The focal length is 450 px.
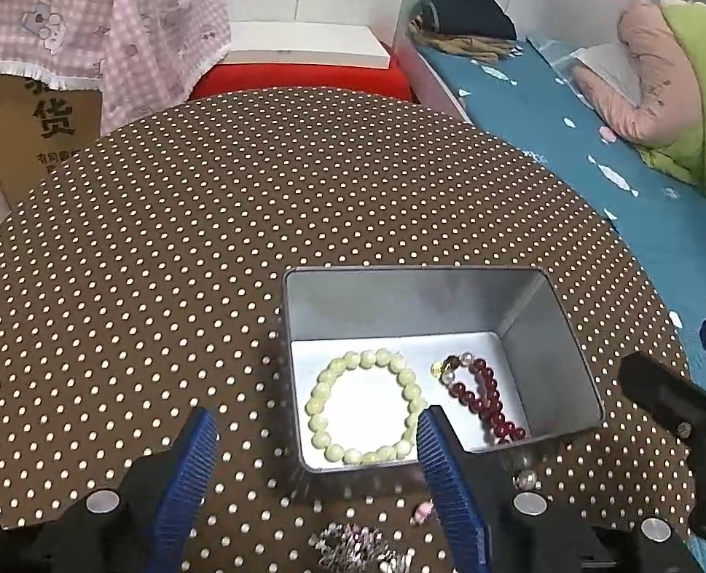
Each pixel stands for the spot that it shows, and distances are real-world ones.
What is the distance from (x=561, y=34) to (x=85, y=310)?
2.014m

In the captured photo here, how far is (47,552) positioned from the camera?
0.056m

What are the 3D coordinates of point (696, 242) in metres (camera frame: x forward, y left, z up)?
(0.967, -0.948, 0.128)

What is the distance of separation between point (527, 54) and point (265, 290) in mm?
1713

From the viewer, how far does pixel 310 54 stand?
4.209ft

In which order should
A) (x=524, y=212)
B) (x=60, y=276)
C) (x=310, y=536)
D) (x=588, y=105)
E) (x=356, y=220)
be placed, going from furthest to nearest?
(x=588, y=105) > (x=524, y=212) > (x=356, y=220) > (x=60, y=276) > (x=310, y=536)

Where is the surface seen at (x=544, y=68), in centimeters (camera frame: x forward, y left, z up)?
(146.1, -73.9, 82.7)

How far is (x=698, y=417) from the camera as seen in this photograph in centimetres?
10.8

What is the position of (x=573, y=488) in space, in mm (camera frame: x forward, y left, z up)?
(228, -135, -120)

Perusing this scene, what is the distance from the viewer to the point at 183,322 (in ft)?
0.837

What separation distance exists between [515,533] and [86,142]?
1111 mm

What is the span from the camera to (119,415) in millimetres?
212

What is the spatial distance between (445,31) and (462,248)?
1.264m

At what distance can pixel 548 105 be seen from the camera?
124.0 centimetres

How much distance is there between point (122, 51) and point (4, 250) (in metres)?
0.623

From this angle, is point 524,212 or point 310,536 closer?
point 310,536

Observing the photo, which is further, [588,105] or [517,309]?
[588,105]

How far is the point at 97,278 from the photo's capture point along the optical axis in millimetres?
262

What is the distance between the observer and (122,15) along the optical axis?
643 millimetres

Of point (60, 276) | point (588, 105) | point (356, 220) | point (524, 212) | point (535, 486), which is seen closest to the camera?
point (535, 486)

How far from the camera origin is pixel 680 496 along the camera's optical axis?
230 mm

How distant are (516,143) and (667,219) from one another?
0.481 metres
